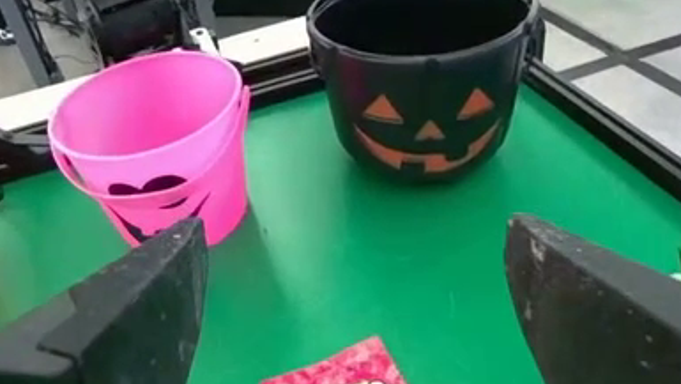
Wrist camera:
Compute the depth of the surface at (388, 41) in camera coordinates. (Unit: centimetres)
53.8 cm

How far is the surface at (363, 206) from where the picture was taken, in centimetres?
48.0 cm

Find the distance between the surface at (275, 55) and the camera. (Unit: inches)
25.5 in

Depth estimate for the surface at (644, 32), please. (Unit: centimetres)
229.0 cm

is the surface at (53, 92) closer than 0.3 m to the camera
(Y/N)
N

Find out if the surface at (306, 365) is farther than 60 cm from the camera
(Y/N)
N

